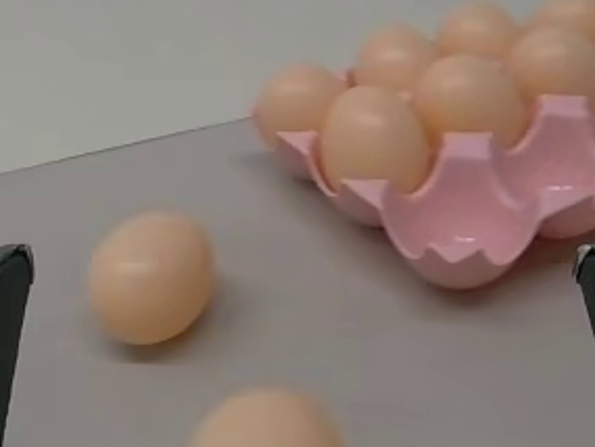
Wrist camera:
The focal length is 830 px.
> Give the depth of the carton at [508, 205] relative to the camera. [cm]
28.8
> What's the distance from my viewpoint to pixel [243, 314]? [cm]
27.0
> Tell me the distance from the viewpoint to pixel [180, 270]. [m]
0.252
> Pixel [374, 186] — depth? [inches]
11.2
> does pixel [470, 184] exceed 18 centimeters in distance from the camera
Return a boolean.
true
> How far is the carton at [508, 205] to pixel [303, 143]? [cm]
7.8
